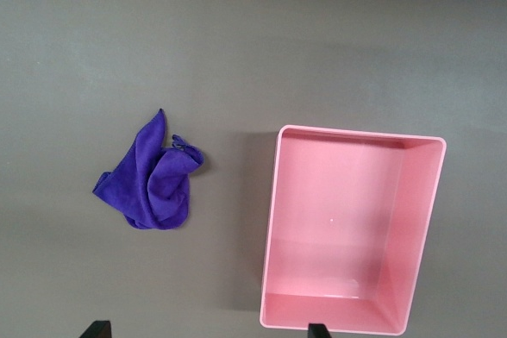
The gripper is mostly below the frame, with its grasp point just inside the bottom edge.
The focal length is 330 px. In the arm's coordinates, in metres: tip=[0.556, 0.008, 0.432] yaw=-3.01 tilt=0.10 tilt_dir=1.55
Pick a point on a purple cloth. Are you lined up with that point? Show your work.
Purple cloth: at (147, 185)
Spot straight below the gripper: (230, 190)
Error right in the image ≈ -0.131 m
Error up in the image ≈ 0.017 m
Image right, in the arm's axes = (cos(yaw), sin(yaw)) = (cos(-3.01), sin(-3.01)) = (-0.991, -0.131)
Image up, in the arm's axes = (-sin(yaw), cos(yaw)) = (0.131, -0.991)
Move = error right × image right + error up × image up = -0.131 × (-0.991, -0.131) + 0.017 × (0.131, -0.991) = (0.132, 0.000) m
Target = tip + move = (0.556, 0.008) + (0.132, 0.000) = (0.688, 0.008) m
Distance to move = √(0.132² + 0.000²) = 0.132 m
Lined up (within 0.02 m)? 0.132 ≥ 0.02, so no
